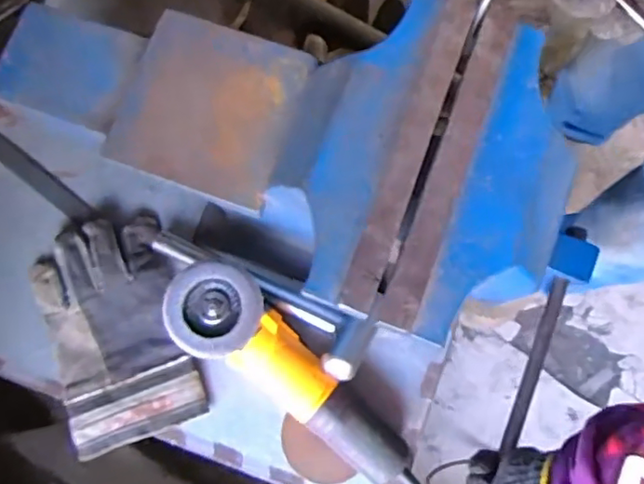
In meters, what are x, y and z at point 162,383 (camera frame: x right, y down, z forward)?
(-0.171, 0.151, 0.642)

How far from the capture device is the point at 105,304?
0.66 metres

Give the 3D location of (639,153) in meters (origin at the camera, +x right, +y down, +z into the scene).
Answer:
(0.669, -0.187, 1.260)

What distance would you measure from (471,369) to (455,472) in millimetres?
199

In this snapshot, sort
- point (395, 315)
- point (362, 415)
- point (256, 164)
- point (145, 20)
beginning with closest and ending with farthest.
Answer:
point (395, 315), point (256, 164), point (362, 415), point (145, 20)

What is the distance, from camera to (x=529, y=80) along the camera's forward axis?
45.3 cm

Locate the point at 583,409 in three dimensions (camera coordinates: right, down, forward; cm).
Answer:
(49.3, 31.4, 112.5)

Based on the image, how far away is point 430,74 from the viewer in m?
0.44

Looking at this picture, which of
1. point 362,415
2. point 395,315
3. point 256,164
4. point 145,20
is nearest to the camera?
point 395,315

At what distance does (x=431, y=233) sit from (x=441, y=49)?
139 millimetres

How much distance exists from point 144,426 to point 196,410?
58 mm

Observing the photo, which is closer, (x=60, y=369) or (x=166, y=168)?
(x=166, y=168)

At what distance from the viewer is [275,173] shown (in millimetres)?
472

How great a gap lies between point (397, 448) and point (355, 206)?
0.945 feet

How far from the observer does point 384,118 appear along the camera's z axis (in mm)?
449

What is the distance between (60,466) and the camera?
36.40 inches

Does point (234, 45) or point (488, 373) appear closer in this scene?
point (234, 45)

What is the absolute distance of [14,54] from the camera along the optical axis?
545 mm

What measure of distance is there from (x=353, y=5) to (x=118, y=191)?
1.187 ft

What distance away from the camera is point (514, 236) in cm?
43.4

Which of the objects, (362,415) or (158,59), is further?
(362,415)

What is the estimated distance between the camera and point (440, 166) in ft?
1.40

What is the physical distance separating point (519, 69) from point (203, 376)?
43.8 cm
